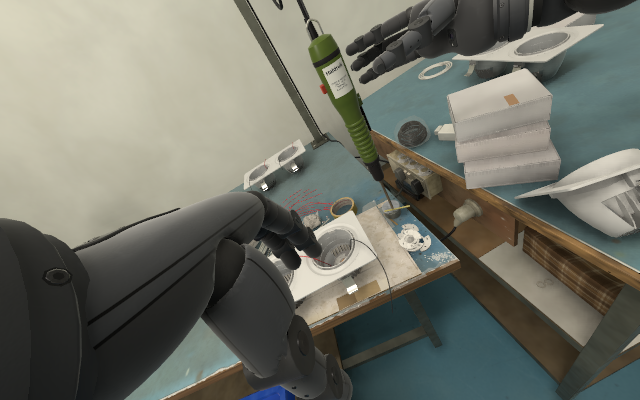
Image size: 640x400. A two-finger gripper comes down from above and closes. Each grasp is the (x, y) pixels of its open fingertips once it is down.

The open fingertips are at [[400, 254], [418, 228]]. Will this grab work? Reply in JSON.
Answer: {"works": true}

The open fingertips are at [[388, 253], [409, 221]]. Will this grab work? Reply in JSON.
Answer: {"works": false, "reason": "slips"}

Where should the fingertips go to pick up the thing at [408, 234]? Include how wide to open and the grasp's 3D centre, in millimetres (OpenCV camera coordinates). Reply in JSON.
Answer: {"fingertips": [[394, 246], [427, 235]], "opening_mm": 64, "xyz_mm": [173, 79, 439]}

